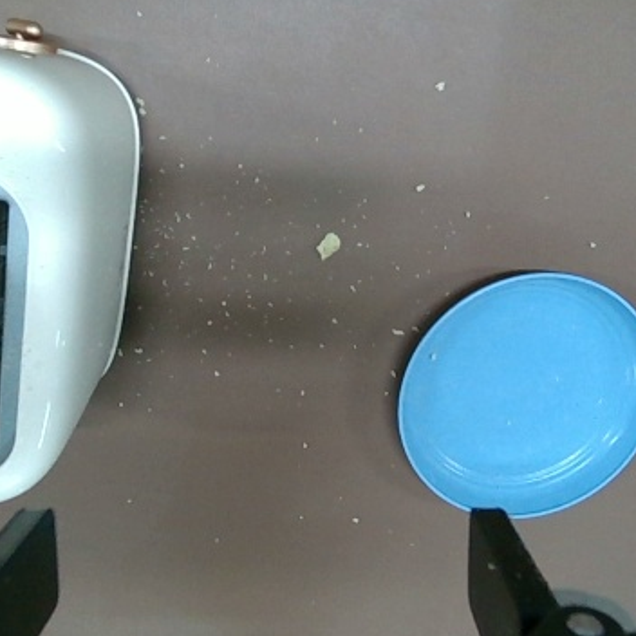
Aligning with the toaster. Lateral correction? Vertical correction in cm?
left: 12.0 centimetres, up: 10.4 centimetres
Sideways adjustment for the blue plate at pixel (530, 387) in cm?
right: 17.7 centimetres
Could you estimate how far the toaster is from the camera in cm?
29.7 centimetres
What's the depth of the blue plate in this frame in cm?
52.9 centimetres
